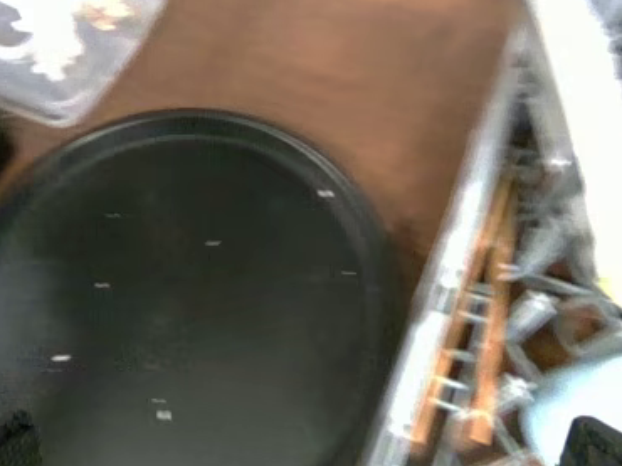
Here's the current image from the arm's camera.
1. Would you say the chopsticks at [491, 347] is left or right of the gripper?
Relative to my fingers, the chopsticks at [491, 347] is on my right.
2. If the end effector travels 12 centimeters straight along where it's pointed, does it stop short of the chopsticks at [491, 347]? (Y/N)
Y.
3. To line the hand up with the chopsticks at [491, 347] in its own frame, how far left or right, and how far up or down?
Aligning the claw with the chopsticks at [491, 347] in the tool frame takes 13.9 centimeters right and 16.2 centimeters down.
